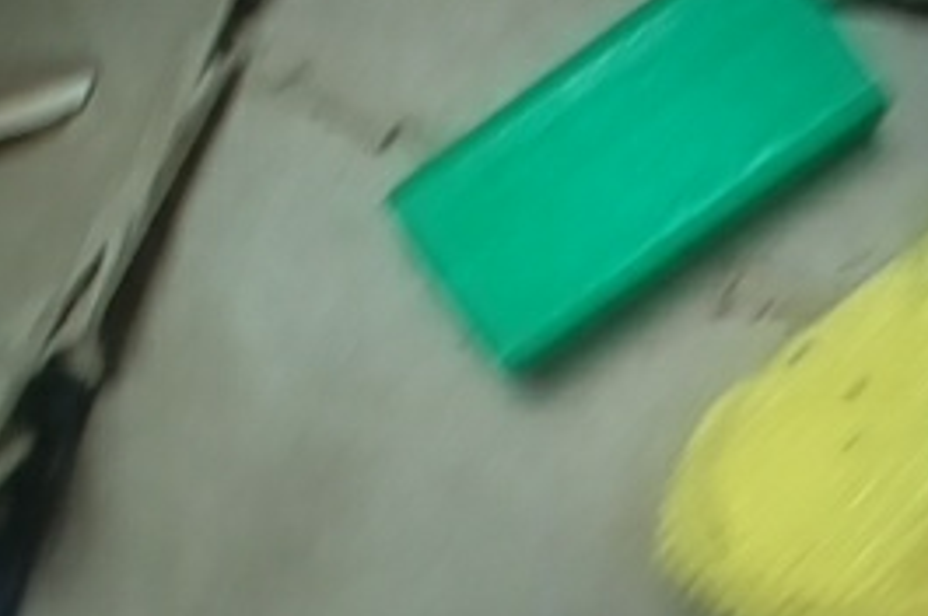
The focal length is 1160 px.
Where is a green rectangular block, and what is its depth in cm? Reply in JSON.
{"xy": [723, 89], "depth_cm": 14.5}
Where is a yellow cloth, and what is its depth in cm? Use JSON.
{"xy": [887, 526], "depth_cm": 13.8}
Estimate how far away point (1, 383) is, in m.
0.146
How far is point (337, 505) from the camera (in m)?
0.164
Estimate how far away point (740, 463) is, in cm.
14.3
